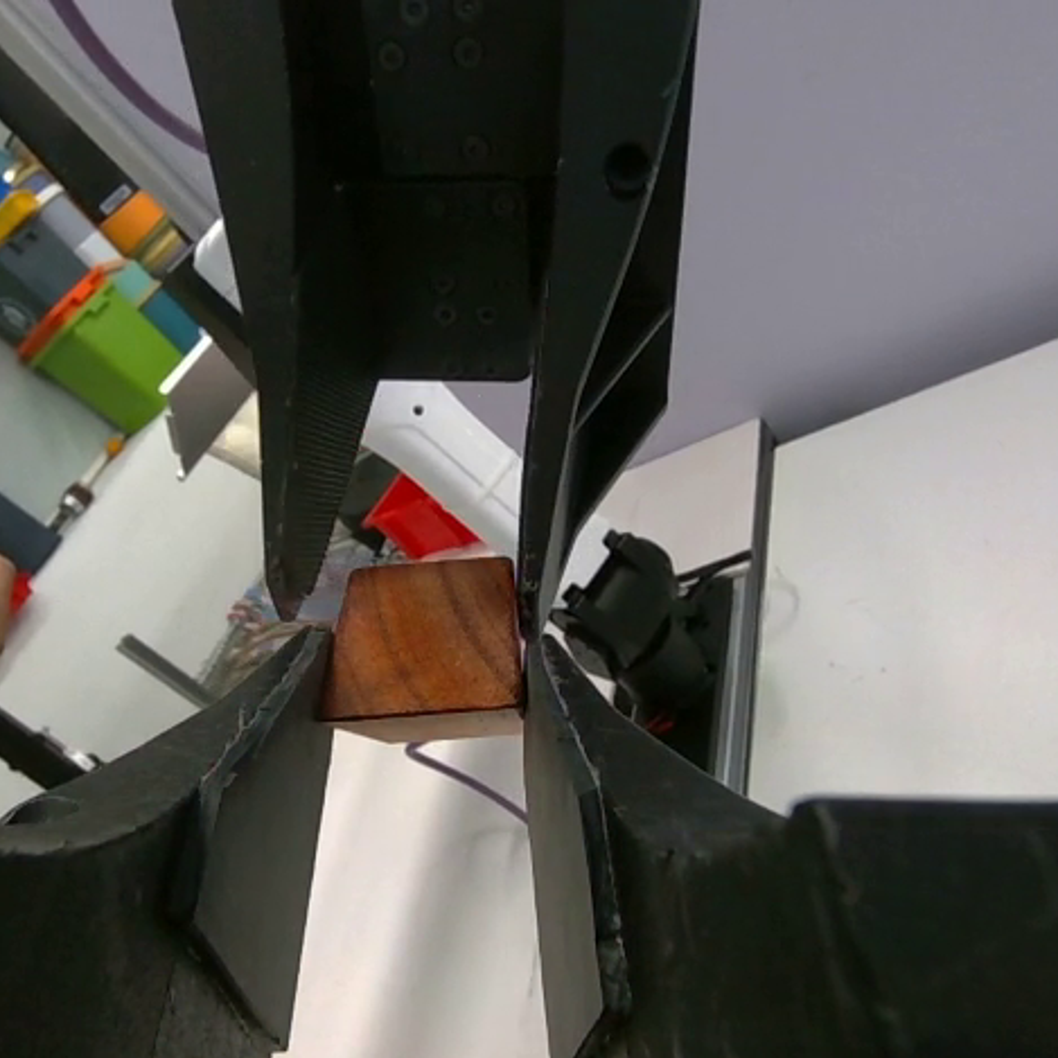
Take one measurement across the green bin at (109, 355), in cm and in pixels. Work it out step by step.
Physical size ≈ 32.6 cm
Edge pixels: (83, 400), (151, 325)
Size in the image = √((151 − 83)² + (400 − 325)²) = 101 px
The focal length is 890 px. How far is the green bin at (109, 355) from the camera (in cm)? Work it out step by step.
Depth = focal length × physical size / size in the image = 890 × 32.6 / 101 = 287.3 cm
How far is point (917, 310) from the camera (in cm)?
71.0
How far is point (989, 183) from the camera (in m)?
0.631
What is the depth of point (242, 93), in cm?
15.1
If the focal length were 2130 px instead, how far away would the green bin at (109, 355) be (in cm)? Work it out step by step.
Depth = focal length × physical size / size in the image = 2130 × 32.6 / 101 = 687.5 cm
